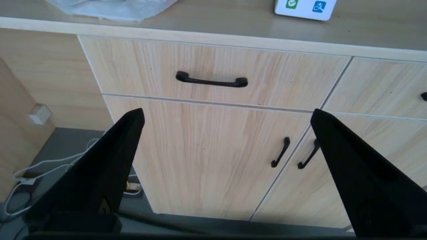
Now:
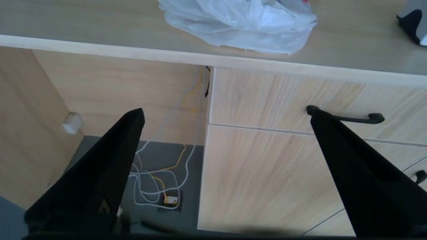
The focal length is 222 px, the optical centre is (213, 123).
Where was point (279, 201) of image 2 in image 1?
[210, 177]
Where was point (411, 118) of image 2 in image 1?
[274, 81]
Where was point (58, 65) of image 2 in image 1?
[16, 56]
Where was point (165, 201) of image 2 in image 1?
[128, 188]
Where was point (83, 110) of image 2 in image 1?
[49, 101]
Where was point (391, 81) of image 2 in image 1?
[234, 43]
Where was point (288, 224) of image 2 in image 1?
[233, 204]
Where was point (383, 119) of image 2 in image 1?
[246, 83]
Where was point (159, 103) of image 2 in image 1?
hidden
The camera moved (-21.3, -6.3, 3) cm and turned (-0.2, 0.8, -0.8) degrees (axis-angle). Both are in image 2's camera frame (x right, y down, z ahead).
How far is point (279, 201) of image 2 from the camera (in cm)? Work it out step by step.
Match in image 1: (210, 177)
Lens distortion: small
Corrected for the turn = (210, 177) rotated by (0.2, -0.8, 0.8) degrees = (206, 176)
Shift in x = 206 − 279 = -73 px
Pixels from centre = 206 − 213 = -7 px
Depth = (focal length × move right − pixels from centre × move ahead) / shift = (222 × (-21.3) − (-7) × 3) / (-73) = (-4728.6 − (-21)) / (-73) = -4707.6 / (-73) = 64.5 cm
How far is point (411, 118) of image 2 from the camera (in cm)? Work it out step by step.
Match in image 1: (274, 81)
Lens distortion: small
Corrected for the turn = (274, 81) rotated by (0.2, -0.8, 0.8) degrees = (271, 81)
Shift in x = 271 − 411 = -140 px
Pixels from centre = 271 − 213 = 58 px
Depth = (focal length × move right − pixels from centre × move ahead) / shift = (222 × (-21.3) − 58 × 3) / (-140) = (-4728.6 − 174) / (-140) = -4902.6 / (-140) = 35.0 cm
